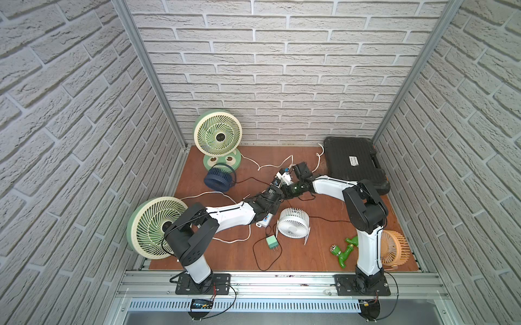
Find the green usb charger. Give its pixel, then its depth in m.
(272, 239), 0.850 m
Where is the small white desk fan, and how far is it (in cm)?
(294, 222), 78.7 cm
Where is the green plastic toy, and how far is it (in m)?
(353, 242), 0.848 m
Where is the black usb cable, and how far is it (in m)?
(266, 237), 0.850 m
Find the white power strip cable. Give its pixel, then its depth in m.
(318, 155), 1.128 m
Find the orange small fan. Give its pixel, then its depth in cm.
(395, 250), 71.7 cm
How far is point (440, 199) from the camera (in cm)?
76.7
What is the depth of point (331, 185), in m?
0.657
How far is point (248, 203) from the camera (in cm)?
65.5
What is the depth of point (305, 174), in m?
0.826
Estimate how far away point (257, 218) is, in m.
0.657
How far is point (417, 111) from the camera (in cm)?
89.3
